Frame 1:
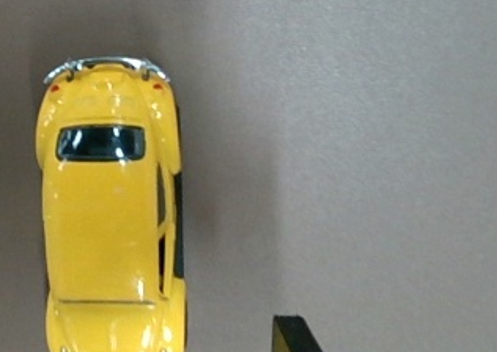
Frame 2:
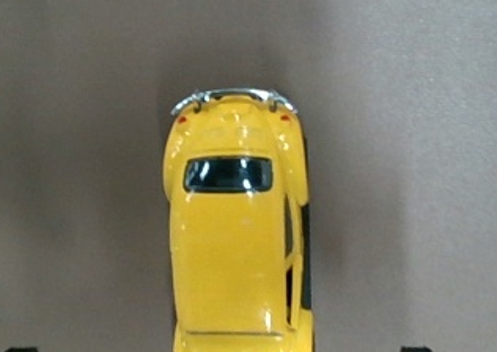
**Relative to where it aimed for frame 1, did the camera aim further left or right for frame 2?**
left

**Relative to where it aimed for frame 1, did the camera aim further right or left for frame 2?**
left

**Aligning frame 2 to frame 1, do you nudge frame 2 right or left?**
left

